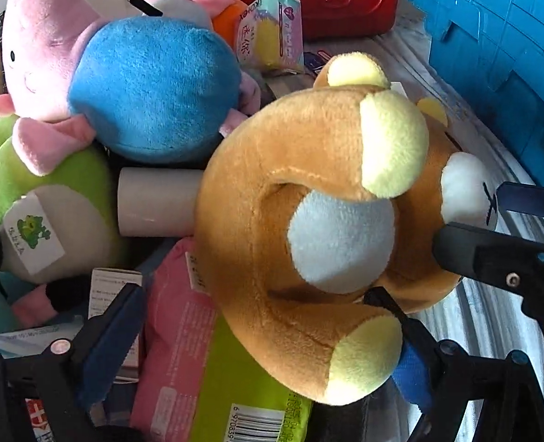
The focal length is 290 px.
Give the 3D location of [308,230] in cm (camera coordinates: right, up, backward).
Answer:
(1.1, -0.3, -8.5)

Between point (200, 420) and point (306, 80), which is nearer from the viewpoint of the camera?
point (200, 420)

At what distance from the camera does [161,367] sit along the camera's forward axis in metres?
0.119

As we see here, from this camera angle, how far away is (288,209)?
0.084 metres

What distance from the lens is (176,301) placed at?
13.6 cm

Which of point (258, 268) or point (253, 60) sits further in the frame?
point (253, 60)

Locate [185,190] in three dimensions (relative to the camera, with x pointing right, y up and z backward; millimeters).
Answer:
(-50, 18, -161)

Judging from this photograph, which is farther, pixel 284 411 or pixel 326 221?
pixel 284 411

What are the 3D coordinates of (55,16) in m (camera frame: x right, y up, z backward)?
(-0.120, 0.115, -0.093)

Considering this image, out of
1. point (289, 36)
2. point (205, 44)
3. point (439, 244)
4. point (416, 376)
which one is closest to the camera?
point (416, 376)

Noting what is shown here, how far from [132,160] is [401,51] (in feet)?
1.478

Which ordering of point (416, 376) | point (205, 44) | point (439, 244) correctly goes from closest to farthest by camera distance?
1. point (416, 376)
2. point (439, 244)
3. point (205, 44)

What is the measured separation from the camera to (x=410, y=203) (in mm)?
111

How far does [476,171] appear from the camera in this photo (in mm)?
99

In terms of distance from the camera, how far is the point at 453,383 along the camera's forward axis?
0.057 metres

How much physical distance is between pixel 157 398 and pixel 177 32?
0.602 feet

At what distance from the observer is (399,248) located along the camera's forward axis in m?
0.116

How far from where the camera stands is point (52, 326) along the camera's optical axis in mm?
109

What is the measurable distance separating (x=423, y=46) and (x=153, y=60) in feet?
1.686

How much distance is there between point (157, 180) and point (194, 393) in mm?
118

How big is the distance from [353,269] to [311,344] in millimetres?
31

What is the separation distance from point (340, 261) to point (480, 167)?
0.079m

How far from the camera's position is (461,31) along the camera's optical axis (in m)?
0.234
